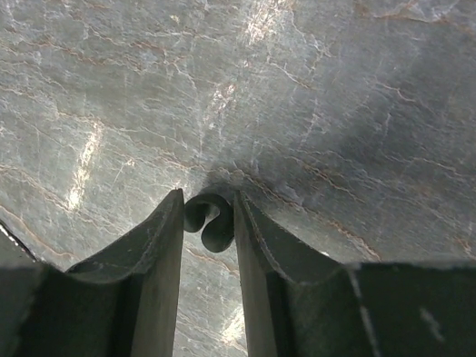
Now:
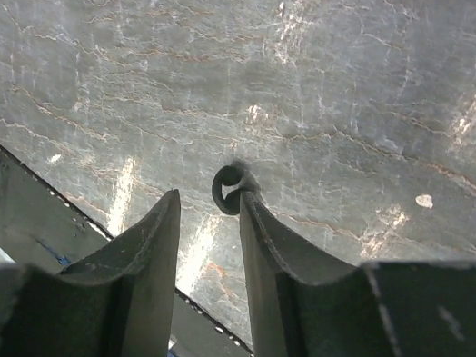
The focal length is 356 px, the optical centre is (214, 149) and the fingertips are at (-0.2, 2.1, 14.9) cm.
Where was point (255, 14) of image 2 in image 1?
[153, 19]
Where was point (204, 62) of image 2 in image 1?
[100, 65]
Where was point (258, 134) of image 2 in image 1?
[155, 157]
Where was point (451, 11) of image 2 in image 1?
[365, 53]
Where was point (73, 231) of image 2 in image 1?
out of view
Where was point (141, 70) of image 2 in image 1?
[34, 63]
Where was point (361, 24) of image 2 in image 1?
[267, 51]
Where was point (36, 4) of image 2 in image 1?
out of view
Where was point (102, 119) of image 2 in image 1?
out of view
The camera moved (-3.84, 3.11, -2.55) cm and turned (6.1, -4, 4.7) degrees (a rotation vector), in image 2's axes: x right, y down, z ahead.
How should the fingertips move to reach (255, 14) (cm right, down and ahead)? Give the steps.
In image 1: (153, 19)
Lens distortion: small
Corrected for the turn = (153, 19) rotated by (-6.1, 4, -4.7) degrees = (171, 66)
Disparity in x = 171 - 255 = -84 px
Pixels from centre = 171 - 214 = -43 px
Depth = (focal length * move right - pixels from centre * move ahead) / disparity = (356 * (-3.84) - (-43) * (-2.55)) / (-84) = (-1367.04 - 109.65) / (-84) = -1476.69 / (-84) = 17.6 cm
Right of the camera = (x - centre x) * depth / focal length = (255 - 214) * 17.6 / 356 = 2.0 cm
Down from the camera = (y - centre y) * depth / focal length = (14 - 149) * 17.6 / 356 = -6.7 cm
Offset = (right, down, depth) - fingertips = (2.0, -6.7, 17.6) - (-0.2, 2.1, 14.9) = (2.2, -8.8, 2.7) cm
Is that point where the fingertips would close? no
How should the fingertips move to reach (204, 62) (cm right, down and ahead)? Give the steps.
In image 1: (100, 65)
Lens distortion: small
Corrected for the turn = (100, 65) rotated by (-6.1, 4, -4.7) degrees = (124, 114)
Disparity in x = 124 - 204 = -80 px
Pixels from centre = 124 - 214 = -90 px
Depth = (focal length * move right - pixels from centre * move ahead) / disparity = (356 * (-3.84) - (-90) * (-2.55)) / (-80) = (-1367.04 - 229.5) / (-80) = -1596.54 / (-80) = 20.0 cm
Right of the camera = (x - centre x) * depth / focal length = (204 - 214) * 20.0 / 356 = -0.6 cm
Down from the camera = (y - centre y) * depth / focal length = (62 - 149) * 20.0 / 356 = -4.9 cm
Offset = (right, down, depth) - fingertips = (-0.6, -4.9, 20.0) - (-0.2, 2.1, 14.9) = (-0.4, -7.0, 5.1) cm
Is that point where the fingertips would close? no
